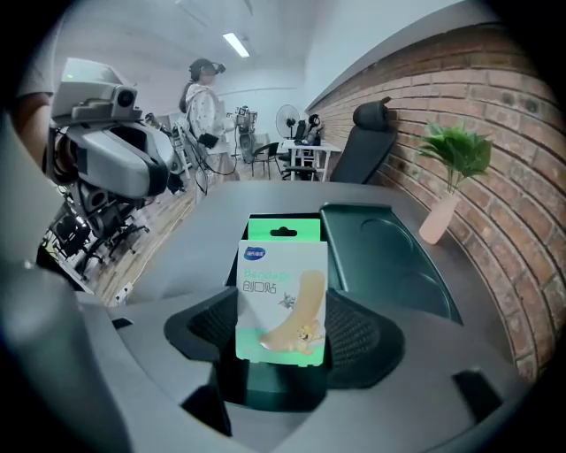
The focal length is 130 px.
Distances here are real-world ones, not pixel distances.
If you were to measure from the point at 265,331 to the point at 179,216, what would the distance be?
6.847 ft

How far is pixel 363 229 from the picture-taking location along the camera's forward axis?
0.171 metres

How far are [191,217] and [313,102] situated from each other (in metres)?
3.021

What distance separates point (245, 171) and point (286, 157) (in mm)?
1222

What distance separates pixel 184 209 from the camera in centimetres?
172.0

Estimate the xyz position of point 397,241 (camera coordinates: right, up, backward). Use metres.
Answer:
(0.159, -0.027, -0.151)

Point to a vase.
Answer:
(439,218)

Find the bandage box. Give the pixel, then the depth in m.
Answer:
(283, 296), 0.083 m

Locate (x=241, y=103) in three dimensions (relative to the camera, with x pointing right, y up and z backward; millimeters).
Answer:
(-1292, 3655, -3199)

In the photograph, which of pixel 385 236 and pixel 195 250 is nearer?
pixel 385 236

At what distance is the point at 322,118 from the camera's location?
6.361ft

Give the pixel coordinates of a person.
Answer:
[205,98]

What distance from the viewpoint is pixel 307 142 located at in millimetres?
1381

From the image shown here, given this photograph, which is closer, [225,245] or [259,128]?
[225,245]

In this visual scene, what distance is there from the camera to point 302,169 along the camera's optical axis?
1085 millimetres

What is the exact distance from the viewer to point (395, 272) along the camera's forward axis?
0.114 meters

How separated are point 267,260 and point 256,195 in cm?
35.1

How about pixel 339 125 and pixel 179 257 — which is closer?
pixel 179 257

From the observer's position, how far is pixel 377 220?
0.615 ft

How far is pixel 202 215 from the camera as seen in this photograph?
32.1 cm
